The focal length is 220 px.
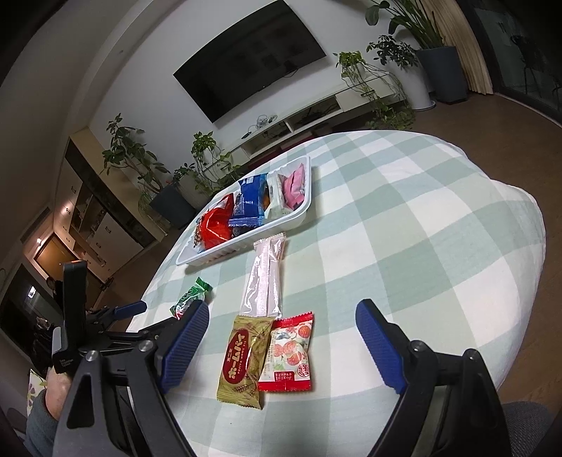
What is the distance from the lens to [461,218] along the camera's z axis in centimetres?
14.2

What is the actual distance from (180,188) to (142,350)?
2.406m

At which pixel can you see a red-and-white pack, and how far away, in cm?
(289, 355), 14.6 cm

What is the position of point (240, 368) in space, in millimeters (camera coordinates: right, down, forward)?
(-34, 101, 152)

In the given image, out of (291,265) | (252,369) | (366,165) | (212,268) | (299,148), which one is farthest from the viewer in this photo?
(299,148)

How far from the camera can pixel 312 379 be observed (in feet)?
0.445

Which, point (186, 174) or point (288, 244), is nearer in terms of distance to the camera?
point (288, 244)

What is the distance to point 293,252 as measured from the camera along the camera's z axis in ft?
0.818

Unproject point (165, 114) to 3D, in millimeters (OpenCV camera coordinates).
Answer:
(-1312, -1464, 1858)

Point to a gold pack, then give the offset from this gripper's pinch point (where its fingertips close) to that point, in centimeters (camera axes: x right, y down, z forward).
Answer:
(246,362), offset (-3.0, 5.9, 2.4)

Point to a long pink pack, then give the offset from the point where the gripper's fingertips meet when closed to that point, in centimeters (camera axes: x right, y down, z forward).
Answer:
(265, 278), offset (-2.0, 0.2, 11.2)

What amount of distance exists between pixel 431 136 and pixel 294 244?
29.2 centimetres

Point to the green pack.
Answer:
(191, 297)

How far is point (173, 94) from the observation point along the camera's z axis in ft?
5.568

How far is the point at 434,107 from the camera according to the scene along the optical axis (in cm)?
124.3

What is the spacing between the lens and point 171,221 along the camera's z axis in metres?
2.450

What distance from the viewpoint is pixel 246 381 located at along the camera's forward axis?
0.141 meters

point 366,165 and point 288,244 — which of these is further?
point 366,165

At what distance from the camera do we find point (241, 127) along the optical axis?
197.9cm

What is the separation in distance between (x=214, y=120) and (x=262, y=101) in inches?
21.23

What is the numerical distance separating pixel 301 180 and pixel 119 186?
127.62 inches
